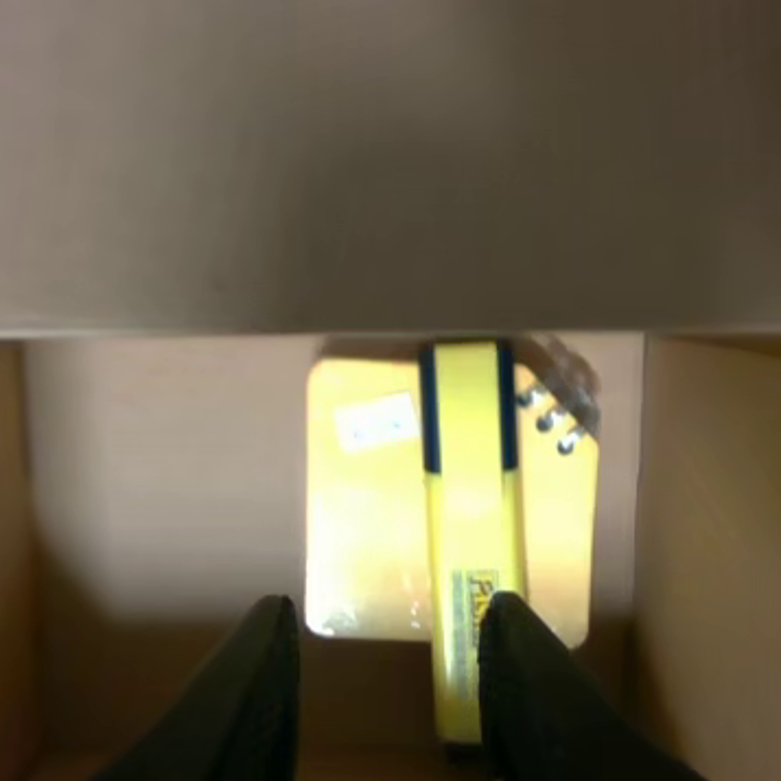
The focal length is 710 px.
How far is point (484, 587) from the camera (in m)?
0.18
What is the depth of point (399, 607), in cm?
19.9
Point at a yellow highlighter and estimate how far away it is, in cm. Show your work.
Position in the image: (467, 370)
Opposite edges: (429, 544), (521, 540)
Size in the image = sqrt((521 - 429)^2 + (544 - 540)^2) = 92 px
Actual size: about 2.4 cm
Depth = focal length * actual size / size in the image = 710 * 2.4 / 92 = 18.5 cm
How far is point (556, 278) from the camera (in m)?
0.10
